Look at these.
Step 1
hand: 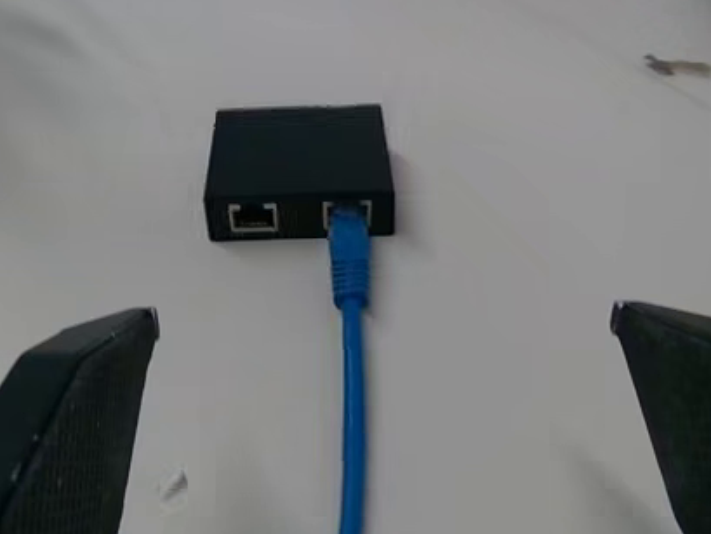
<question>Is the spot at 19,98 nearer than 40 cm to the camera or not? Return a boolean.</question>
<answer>True</answer>
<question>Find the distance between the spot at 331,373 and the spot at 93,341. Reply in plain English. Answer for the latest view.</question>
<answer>The estimated distance from the spot at 93,341 to the spot at 331,373 is 9.4 cm.</answer>
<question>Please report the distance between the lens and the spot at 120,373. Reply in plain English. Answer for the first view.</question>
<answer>Relative to the camera, the spot at 120,373 sits at a depth of 8.5 cm.</answer>
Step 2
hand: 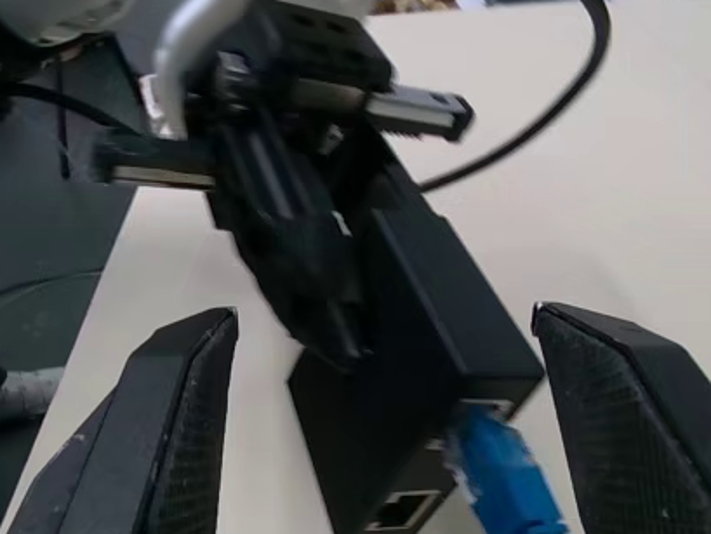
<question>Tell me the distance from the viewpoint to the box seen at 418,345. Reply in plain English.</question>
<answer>From the lens, the box seen at 418,345 is about 11.3 cm away.</answer>
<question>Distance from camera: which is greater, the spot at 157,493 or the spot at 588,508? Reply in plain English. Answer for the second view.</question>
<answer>Comparing the spot at 157,493 with the spot at 588,508, the object at greater depth is the spot at 588,508.</answer>
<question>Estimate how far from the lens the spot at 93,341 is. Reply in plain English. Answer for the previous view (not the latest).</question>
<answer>The picture puts the spot at 93,341 at a depth of 7.9 cm.</answer>
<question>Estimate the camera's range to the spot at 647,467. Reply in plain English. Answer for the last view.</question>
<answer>From the lens, the spot at 647,467 is about 7.2 cm away.</answer>
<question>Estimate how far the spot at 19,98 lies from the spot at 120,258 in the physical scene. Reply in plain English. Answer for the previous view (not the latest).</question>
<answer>A straight line from the spot at 120,258 to the spot at 19,98 would be 10.2 cm long.</answer>
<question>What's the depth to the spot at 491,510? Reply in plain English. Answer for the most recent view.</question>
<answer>The distance between the camera and the spot at 491,510 comes out to 10.2 cm.</answer>
